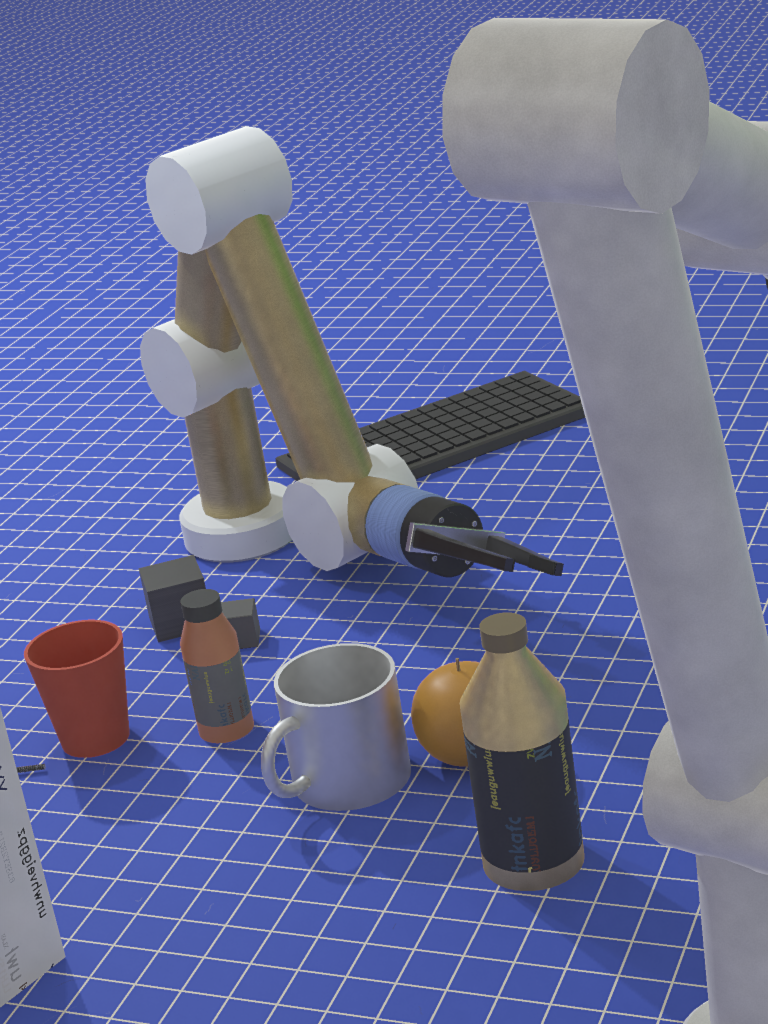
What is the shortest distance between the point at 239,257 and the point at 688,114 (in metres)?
0.90

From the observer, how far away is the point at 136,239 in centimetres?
278.8

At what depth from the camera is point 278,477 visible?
1969mm

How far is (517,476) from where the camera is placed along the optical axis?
6.206ft

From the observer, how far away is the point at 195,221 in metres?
1.62

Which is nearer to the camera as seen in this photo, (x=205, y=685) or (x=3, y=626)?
(x=205, y=685)

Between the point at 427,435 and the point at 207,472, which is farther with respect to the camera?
the point at 427,435

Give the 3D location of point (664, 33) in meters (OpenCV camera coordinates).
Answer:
(0.108, -0.185, 0.761)

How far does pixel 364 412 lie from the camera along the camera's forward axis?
2.09 m

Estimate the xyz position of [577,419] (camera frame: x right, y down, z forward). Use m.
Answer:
(0.195, -0.093, 1.990)

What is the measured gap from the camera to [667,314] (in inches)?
32.45

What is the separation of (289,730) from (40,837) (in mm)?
210

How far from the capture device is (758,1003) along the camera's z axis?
104.8 cm

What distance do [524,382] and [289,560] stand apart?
393 mm

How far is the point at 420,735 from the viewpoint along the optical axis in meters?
1.43

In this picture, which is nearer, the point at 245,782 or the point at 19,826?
the point at 19,826

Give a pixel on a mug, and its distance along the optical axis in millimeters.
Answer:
[342,736], 1392 millimeters

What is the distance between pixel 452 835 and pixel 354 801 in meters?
0.08

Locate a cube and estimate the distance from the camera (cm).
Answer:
[243,621], 164.7 cm
